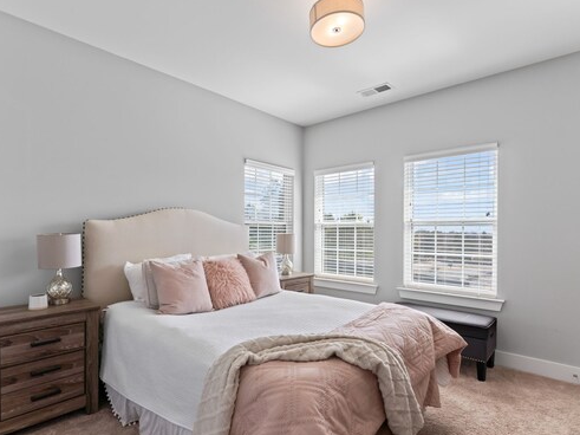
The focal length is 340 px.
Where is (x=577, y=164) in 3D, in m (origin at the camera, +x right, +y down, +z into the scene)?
(2.45, -0.45, 2.97)

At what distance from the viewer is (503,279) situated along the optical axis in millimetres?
3329

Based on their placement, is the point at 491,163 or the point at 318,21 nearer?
the point at 318,21

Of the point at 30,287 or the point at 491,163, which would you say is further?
the point at 491,163

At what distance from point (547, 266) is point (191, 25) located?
361 cm

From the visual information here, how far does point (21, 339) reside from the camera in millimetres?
2115

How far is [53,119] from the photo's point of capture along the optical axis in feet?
8.77

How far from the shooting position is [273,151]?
15.1ft

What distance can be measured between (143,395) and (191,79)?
288cm

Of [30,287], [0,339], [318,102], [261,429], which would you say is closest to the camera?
[261,429]

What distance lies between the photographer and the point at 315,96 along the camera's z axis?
3.92 meters

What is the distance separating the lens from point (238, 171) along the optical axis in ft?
13.5

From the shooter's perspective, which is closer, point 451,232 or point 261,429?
point 261,429

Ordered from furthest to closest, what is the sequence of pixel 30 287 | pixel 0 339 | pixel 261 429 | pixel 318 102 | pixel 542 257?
1. pixel 318 102
2. pixel 542 257
3. pixel 30 287
4. pixel 0 339
5. pixel 261 429

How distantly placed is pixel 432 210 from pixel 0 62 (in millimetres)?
4012

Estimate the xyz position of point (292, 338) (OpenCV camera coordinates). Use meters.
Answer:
(0.01, 0.64, 1.80)

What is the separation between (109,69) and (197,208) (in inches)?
59.3

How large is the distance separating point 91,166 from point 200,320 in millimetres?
1662

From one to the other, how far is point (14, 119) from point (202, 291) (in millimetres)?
1849

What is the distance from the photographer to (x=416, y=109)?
393cm

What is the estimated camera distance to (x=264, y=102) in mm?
4116

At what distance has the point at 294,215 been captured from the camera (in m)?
4.92

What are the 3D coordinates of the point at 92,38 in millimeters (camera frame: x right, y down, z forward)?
(-1592, -1442, 2779)
